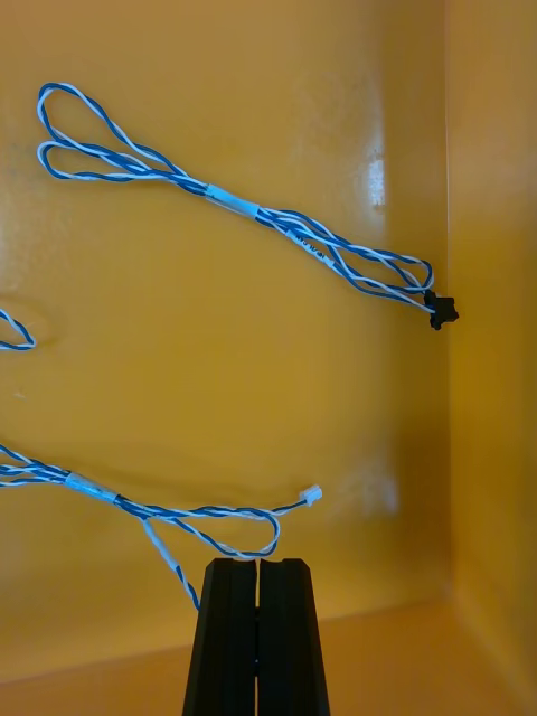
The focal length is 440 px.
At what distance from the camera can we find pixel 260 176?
0.510 ft

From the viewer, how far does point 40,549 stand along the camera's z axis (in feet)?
0.57

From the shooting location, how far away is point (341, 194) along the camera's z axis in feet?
0.53

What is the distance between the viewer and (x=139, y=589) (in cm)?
18.2

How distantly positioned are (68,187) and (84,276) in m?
0.03

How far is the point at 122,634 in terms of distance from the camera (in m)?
0.19

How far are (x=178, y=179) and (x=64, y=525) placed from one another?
13.8 centimetres

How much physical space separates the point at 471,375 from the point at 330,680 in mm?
133

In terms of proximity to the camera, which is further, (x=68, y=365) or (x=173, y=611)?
(x=173, y=611)

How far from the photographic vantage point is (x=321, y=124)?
154 millimetres

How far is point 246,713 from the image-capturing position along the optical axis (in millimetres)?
70

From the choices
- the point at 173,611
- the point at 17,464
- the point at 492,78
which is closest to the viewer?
the point at 492,78

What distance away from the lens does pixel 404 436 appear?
18.3 cm

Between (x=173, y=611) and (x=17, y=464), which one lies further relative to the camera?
(x=173, y=611)

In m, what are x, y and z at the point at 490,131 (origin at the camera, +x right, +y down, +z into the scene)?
(0.075, -0.074, 0.142)

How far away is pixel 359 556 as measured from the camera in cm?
19.2

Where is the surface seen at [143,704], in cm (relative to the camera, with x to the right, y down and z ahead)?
(-4.5, 13.7, 17.2)

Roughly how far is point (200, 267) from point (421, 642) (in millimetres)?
179

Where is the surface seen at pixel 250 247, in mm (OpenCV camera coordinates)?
(-3, -40, 160)

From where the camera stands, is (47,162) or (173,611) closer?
(47,162)

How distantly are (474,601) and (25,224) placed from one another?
0.756ft

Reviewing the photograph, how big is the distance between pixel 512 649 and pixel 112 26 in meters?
0.26

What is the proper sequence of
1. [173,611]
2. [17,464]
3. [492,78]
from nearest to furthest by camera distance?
[492,78] → [17,464] → [173,611]
